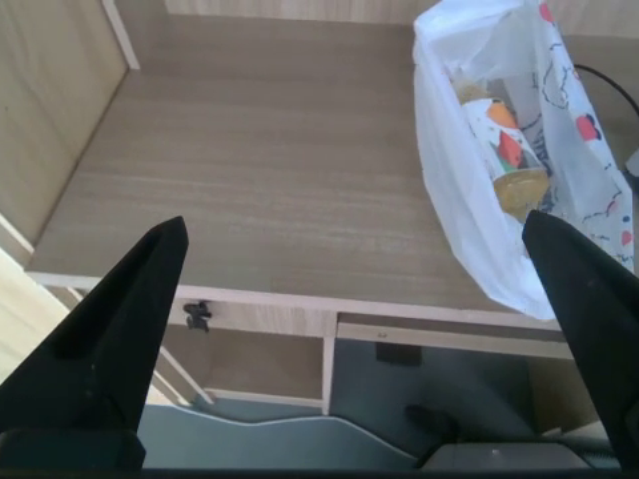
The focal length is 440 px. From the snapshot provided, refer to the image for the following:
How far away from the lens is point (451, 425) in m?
1.007

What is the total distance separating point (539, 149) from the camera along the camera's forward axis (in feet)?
1.561

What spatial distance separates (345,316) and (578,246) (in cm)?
40.5

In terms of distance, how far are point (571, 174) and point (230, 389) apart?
30.43 inches

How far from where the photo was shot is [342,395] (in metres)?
1.037

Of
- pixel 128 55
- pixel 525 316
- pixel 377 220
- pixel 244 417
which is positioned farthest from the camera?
pixel 244 417

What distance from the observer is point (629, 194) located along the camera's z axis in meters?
0.383

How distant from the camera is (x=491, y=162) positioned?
447 mm

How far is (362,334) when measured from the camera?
1.758ft

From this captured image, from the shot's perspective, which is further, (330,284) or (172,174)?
(172,174)

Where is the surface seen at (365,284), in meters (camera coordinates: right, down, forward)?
(0.044, 0.044, 0.425)

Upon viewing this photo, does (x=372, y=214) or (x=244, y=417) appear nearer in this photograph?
(x=372, y=214)

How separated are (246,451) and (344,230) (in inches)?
28.75

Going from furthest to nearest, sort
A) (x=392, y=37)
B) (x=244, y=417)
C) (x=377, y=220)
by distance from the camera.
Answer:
(x=244, y=417) > (x=392, y=37) > (x=377, y=220)

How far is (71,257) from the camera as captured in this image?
0.437 meters

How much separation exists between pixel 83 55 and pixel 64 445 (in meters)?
0.557

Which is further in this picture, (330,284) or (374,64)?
(374,64)

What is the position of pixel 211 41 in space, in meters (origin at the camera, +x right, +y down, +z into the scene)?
(-0.160, -0.290, 0.645)

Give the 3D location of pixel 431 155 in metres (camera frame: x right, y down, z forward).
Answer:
(0.111, -0.083, 0.440)

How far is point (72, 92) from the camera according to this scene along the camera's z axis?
491 millimetres

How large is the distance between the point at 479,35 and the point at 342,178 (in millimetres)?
231

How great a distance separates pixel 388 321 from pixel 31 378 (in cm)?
44.6

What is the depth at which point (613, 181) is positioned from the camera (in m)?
0.390
